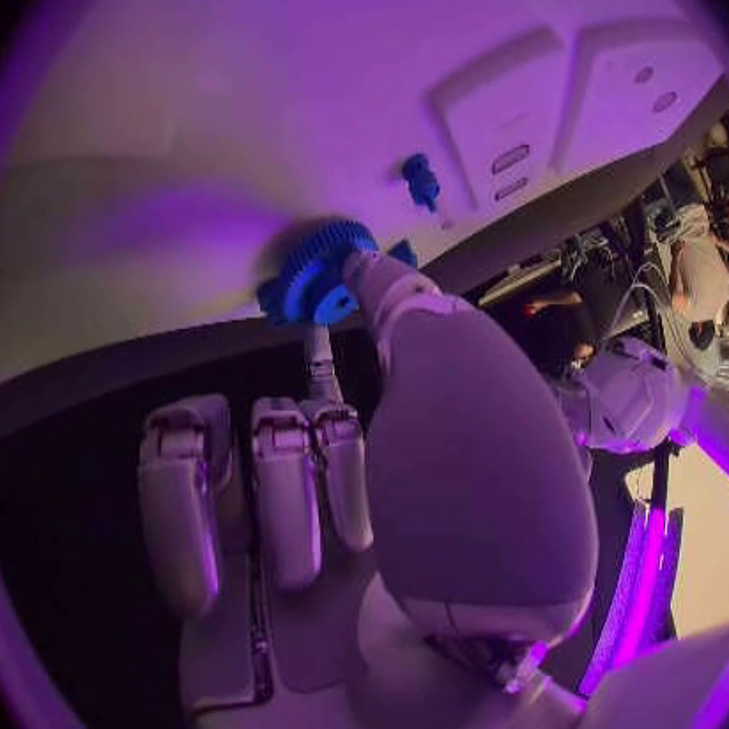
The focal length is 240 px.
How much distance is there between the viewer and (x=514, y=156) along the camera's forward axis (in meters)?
0.09

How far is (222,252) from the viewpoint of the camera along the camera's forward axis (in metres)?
0.09

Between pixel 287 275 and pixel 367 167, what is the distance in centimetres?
5.9

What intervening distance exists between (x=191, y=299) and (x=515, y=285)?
1682mm

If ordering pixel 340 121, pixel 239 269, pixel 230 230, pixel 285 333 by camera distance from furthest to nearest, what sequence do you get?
pixel 285 333 → pixel 239 269 → pixel 230 230 → pixel 340 121

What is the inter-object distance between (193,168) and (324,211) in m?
0.06

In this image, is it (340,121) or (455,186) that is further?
(455,186)

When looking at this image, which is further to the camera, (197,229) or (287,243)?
(287,243)

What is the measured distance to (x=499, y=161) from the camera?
0.317ft

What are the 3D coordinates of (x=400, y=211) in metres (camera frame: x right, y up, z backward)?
(0.021, 0.074, -0.131)

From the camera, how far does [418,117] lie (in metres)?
0.07

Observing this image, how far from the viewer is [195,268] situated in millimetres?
92

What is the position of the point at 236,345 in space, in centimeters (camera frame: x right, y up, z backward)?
(-13.7, 1.6, -23.5)

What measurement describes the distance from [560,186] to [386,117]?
0.20 meters

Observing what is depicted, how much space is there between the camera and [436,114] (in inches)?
2.74

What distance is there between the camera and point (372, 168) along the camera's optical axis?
3.57 inches

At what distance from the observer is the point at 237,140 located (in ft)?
0.17

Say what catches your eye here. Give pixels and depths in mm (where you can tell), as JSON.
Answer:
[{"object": "small blue peg", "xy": [422, 183], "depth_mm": 95}, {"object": "gear", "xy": [315, 273]}]
